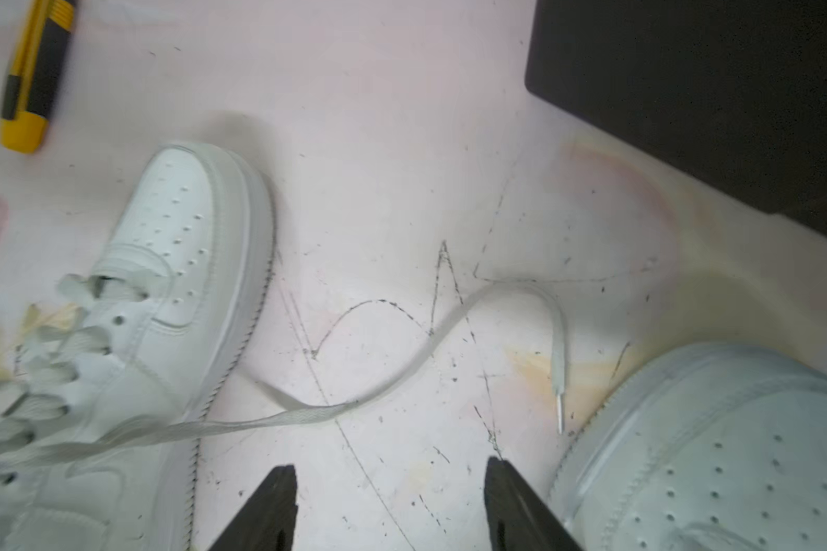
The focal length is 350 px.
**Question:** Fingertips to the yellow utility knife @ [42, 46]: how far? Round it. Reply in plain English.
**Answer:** Straight-line range from the fingertips to the yellow utility knife @ [42, 46]: 15 in.

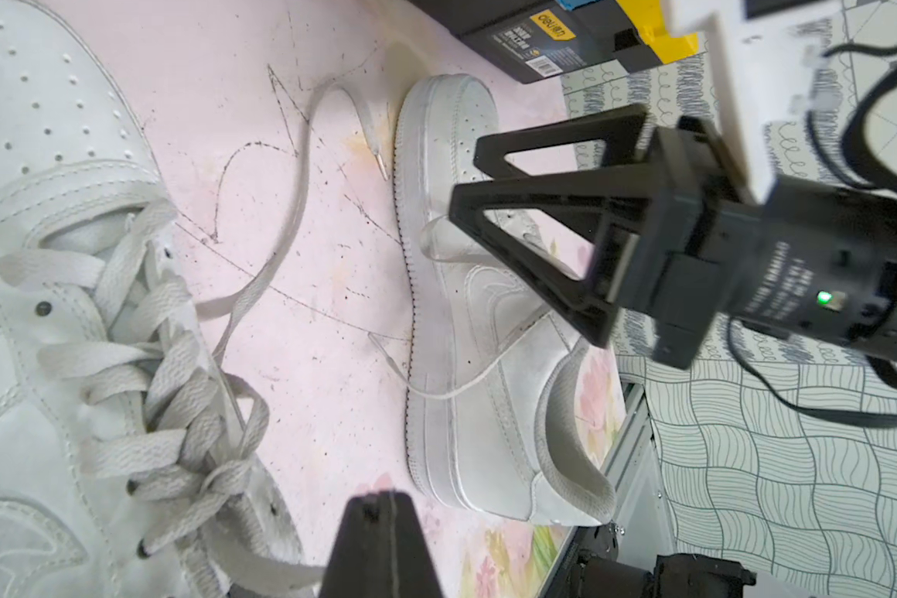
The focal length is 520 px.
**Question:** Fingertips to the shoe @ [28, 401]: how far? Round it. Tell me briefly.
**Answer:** Straight-line range from the fingertips to the shoe @ [28, 401]: 4 in.

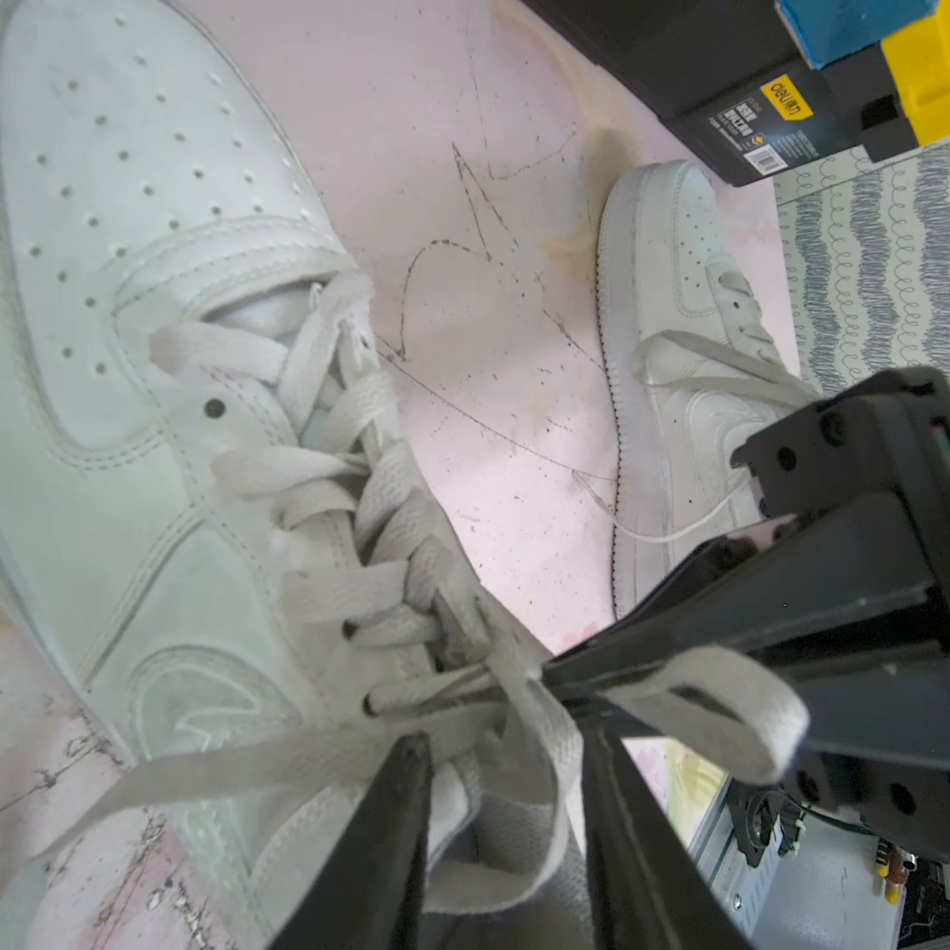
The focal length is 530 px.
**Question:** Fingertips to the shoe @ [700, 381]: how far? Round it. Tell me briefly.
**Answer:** Straight-line range from the fingertips to the shoe @ [700, 381]: 9 in.

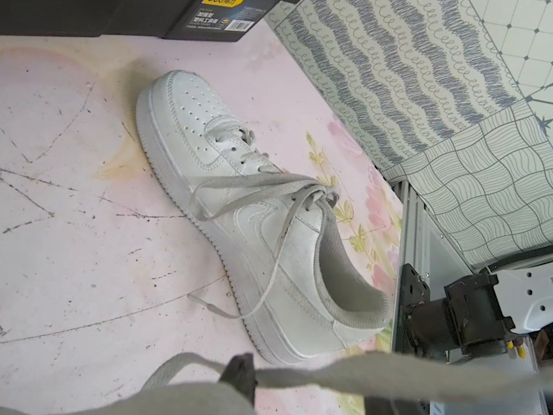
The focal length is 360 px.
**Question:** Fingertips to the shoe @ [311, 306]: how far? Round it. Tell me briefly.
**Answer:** Straight-line range from the fingertips to the shoe @ [311, 306]: 8 in.

